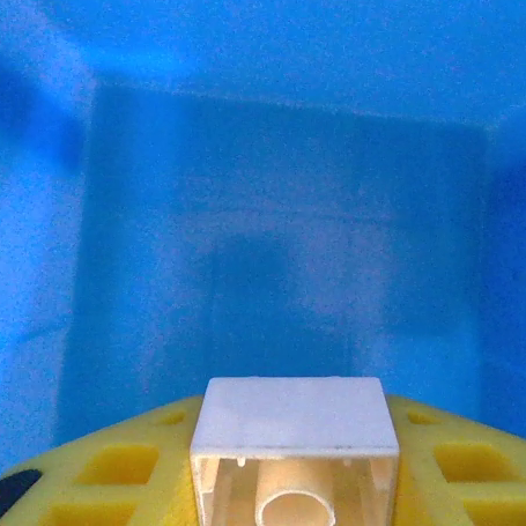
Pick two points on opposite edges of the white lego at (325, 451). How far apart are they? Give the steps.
Actual span ≈ 3.1 cm
Edges: (191, 451), (398, 451)
Apparent span = 398 - 191 = 207 px
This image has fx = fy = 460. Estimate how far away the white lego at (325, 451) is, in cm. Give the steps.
Depth = focal length * actual span / apparent span = 460 * 3.1 / 207 = 6.9 cm
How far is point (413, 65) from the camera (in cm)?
11.6
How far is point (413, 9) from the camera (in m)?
0.10
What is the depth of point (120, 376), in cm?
13.2
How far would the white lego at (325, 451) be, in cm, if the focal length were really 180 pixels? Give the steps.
Depth = focal length * actual span / apparent span = 180 * 3.1 / 207 = 2.7 cm
